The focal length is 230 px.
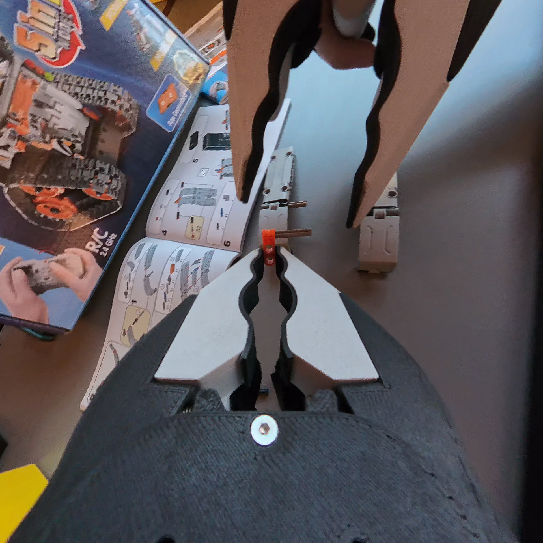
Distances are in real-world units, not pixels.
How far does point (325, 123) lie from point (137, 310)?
0.263m

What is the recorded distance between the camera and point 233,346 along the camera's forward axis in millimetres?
73

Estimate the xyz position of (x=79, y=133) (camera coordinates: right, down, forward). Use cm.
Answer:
(-17.0, -12.2, 20.2)

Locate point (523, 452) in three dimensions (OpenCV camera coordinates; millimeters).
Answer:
(139, 99, 125)

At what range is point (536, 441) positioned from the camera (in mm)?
120

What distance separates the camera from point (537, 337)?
5.28 inches

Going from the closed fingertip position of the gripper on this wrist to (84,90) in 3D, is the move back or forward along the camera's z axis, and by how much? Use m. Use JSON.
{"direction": "forward", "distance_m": 0.048}

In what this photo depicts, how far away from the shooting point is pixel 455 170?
0.178m

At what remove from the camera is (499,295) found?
0.486 feet

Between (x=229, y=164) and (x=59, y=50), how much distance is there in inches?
6.25

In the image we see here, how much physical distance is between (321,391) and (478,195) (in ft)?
0.647

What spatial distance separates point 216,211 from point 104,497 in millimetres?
215

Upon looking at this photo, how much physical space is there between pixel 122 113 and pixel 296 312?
0.259 meters

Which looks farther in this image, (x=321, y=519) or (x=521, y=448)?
(x=521, y=448)

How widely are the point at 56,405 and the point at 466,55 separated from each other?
394 mm

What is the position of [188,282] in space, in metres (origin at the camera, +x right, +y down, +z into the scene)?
(-0.075, 0.010, 0.206)

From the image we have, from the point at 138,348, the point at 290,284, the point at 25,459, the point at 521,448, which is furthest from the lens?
the point at 25,459

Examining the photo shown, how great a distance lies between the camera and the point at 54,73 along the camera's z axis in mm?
189

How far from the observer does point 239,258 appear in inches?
8.56

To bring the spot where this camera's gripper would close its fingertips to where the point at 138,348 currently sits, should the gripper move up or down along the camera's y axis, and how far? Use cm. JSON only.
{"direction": "down", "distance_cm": 3.9}

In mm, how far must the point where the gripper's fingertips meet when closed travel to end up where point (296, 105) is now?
193

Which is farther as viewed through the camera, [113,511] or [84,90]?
[84,90]

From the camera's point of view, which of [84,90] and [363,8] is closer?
[363,8]

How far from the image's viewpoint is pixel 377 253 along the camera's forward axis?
0.509 ft

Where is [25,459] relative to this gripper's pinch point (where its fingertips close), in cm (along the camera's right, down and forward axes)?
(-24.6, 20.2, 7.5)

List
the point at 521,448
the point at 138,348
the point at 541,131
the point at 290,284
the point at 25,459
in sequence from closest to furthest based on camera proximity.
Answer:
1. the point at 138,348
2. the point at 290,284
3. the point at 521,448
4. the point at 541,131
5. the point at 25,459

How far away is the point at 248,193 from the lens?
12.4 centimetres
